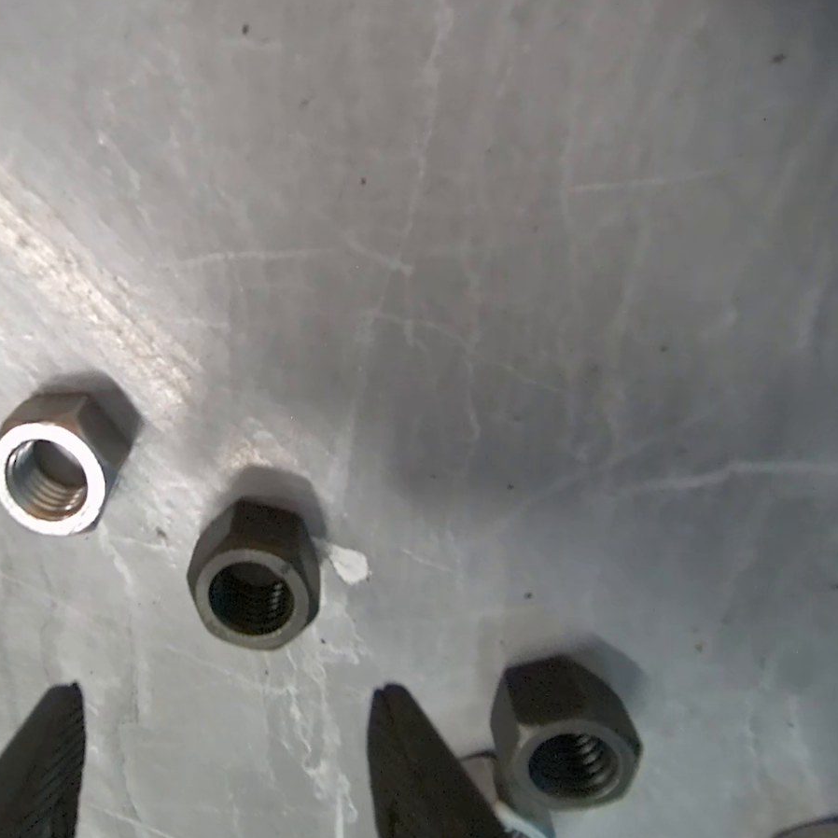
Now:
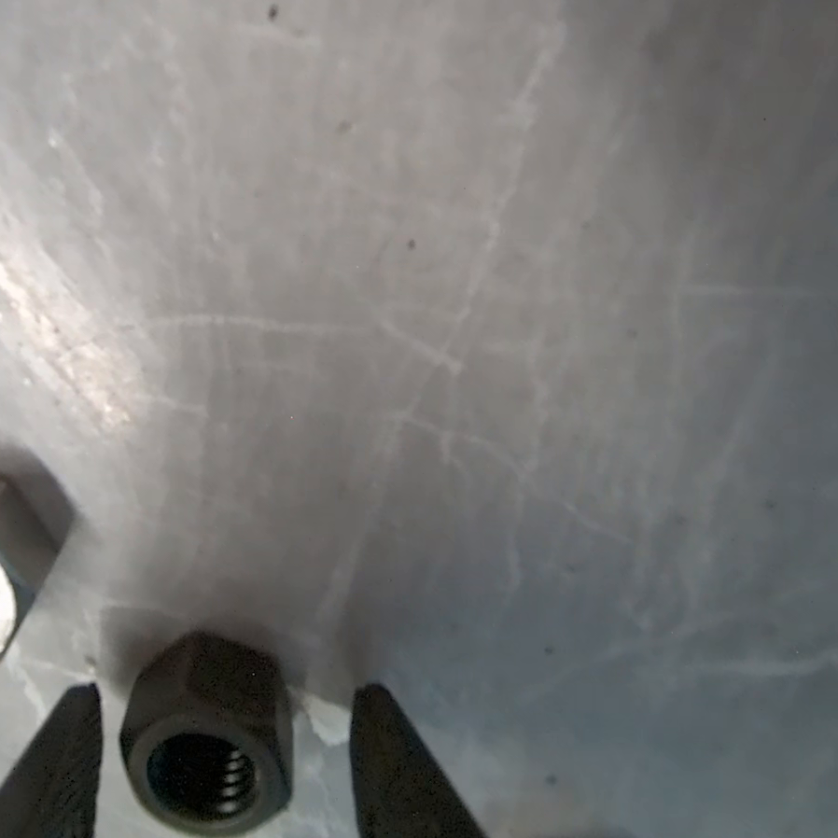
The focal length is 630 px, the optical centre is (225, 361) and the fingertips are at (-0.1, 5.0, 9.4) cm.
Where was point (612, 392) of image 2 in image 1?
[527, 274]
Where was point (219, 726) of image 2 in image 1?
[260, 555]
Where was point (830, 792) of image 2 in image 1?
[754, 583]
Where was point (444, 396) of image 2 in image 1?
[402, 293]
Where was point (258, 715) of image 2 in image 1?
[289, 550]
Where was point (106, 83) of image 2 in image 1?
[134, 94]
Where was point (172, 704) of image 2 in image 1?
[224, 543]
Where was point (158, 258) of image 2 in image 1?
[182, 216]
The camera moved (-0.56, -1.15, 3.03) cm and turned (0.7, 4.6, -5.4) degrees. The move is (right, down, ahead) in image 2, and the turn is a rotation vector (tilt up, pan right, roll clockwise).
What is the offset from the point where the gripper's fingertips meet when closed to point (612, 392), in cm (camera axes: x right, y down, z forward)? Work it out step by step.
Match in image 1: (527, 274)
Lens distortion: small
Without the rotation = (527, 274) rotated by (-0.7, -4.6, 5.4) degrees = (473, 310)
Shift in x = 473 − 612 = -139 px
Pixels from centre = 473 − 225 = 248 px
Depth = (focal length × move right − pixels from centre × move ahead) ÷ shift = (630 × (-0.56) − 248 × 3.03) ÷ (-139) = (-352.8 − 751.44) ÷ (-139) = -1104.24 ÷ (-139) = 7.9 cm
Right of the camera = (x − centre x) × depth ÷ focal length = (612 − 225) × 7.9 ÷ 630 = 4.9 cm
Down from the camera = (y − centre y) × depth ÷ focal length = (392 − 361) × 7.9 ÷ 630 = 0.4 cm
Offset = (right, down, depth) − fingertips = (4.9, 0.4, 7.9) − (-0.1, 5.0, 9.4) = (5.0, -4.6, -1.5) cm
If I closed now, would that point be between the fingertips? no
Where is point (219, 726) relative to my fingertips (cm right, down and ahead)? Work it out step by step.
Match in image 1: (260, 555)
Lens distortion: small
Without the rotation = (260, 555) rotated by (-0.7, -4.6, 5.4) degrees = (191, 563)
Shift in y = 563 − 726 = -163 px
Pixels from centre = 563 − 361 = 202 px
Depth = (focal length × move down − pixels from centre × move ahead) ÷ shift = (630 × (-1.15) − 202 × 3.03) ÷ (-163) = (-724.5 − 612.06) ÷ (-163) = -1336.56 ÷ (-163) = 8.2 cm
Right of the camera ≈ -0.1 cm
Down from the camera ≈ 4.5 cm
Offset = (right, down, depth) − fingertips = (-0.1, 4.5, 8.2) − (-0.1, 5.0, 9.4) = (0.0, -0.5, -1.2) cm
If I closed now, would that point be between the fingertips? maybe
